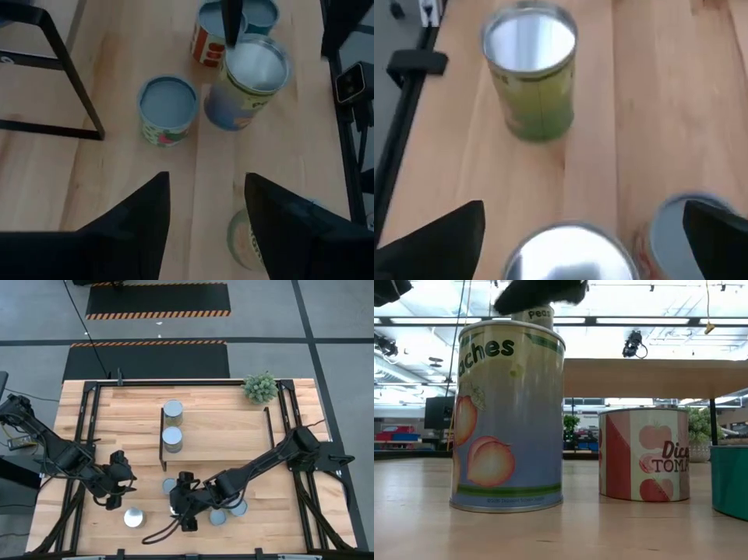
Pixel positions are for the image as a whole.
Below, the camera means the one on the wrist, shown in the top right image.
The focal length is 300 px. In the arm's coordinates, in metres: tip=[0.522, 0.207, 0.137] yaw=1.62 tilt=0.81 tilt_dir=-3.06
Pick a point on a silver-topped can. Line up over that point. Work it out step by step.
Silver-topped can: at (572, 275)
Going straight down, the gripper lands at: (585, 238)
Error right in the picture ≈ -0.007 m
Error up in the picture ≈ -0.017 m
Picture right, in the arm's axes = (cos(yaw), sin(yaw)) = (cos(1.62), sin(1.62)) = (-0.049, 0.999)
Picture up, in the arm's axes = (-sin(yaw), cos(yaw)) = (-0.999, -0.049)
Move = error right × picture right + error up × picture up = -0.007 × (-0.049, 0.999) + (-0.017) × (-0.999, -0.049) = (0.017, -0.006) m
Goal = tip + move = (0.522, 0.207) + (0.017, -0.006) = (0.539, 0.201) m
Distance to move = √(0.017² + (-0.006)²) = 0.018 m
Lined up already (within 0.02 m)? 0.018 < 0.02, so yes
